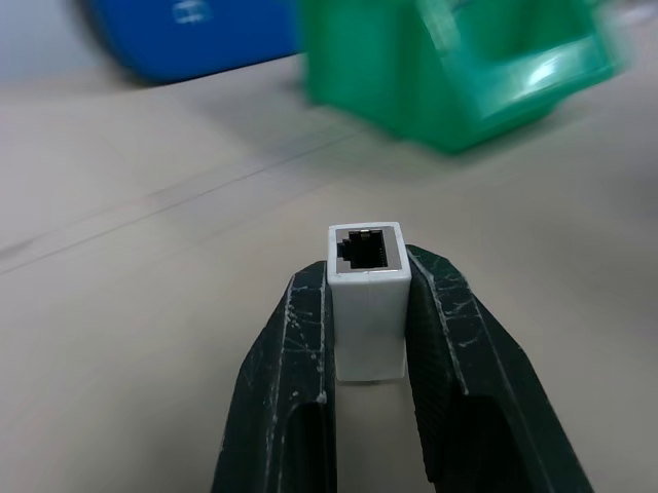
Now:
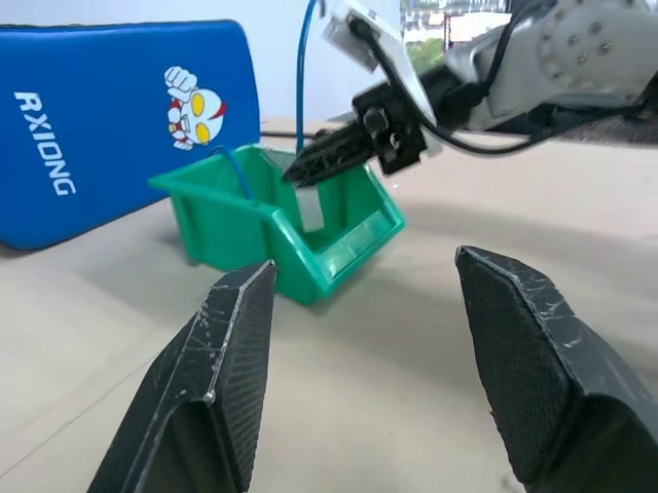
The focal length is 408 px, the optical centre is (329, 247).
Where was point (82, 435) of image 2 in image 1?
[139, 237]
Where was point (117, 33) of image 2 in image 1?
out of view
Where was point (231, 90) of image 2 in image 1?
out of view
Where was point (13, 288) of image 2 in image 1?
[134, 112]
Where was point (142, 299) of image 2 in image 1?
[248, 131]
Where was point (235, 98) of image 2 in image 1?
out of view
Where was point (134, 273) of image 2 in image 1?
[248, 110]
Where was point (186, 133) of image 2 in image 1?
out of view
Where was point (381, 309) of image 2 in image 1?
[563, 175]
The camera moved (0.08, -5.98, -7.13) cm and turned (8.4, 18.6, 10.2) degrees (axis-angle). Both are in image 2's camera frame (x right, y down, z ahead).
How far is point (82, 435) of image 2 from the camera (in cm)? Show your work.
Match in image 1: (139, 237)
Lens distortion: small
Without the rotation = (139, 237) rotated by (-8.4, -18.6, -10.2) degrees = (-56, 360)
Disparity in x = -56 − 82 = -138 px
Pixels from centre = -56 − 329 = -385 px
Depth = (focal length × move right − pixels from centre × move ahead) ÷ disparity = (408 × 0.08 − (-385) × (-7.13)) ÷ (-138) = (32.64 − 2745.05) ÷ (-138) = -2712.41 ÷ (-138) = 19.7 cm
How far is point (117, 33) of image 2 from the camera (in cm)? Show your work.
Match in image 1: out of view, so can't triangulate
Depth by eye ≈ 37.8 cm
